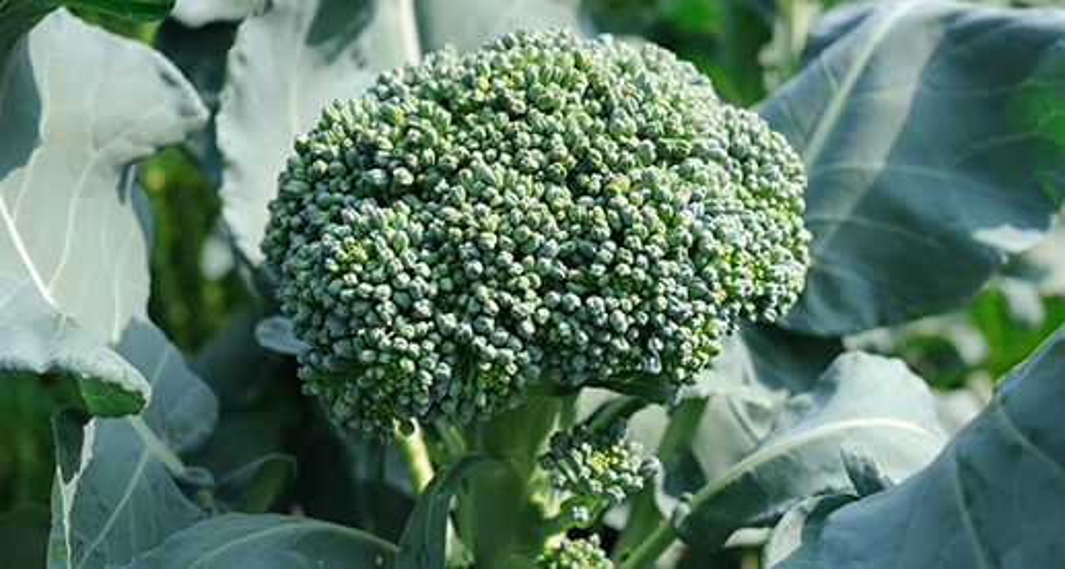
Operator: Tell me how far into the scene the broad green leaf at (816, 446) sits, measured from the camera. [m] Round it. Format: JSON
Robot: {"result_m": 0.28}
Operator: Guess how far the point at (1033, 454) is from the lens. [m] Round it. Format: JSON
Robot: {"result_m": 0.21}
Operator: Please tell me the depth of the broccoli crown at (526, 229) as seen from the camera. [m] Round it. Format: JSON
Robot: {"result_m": 0.23}
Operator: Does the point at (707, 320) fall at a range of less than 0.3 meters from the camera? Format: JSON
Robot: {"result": true}
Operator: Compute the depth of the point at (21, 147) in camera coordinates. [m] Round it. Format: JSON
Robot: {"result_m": 0.27}
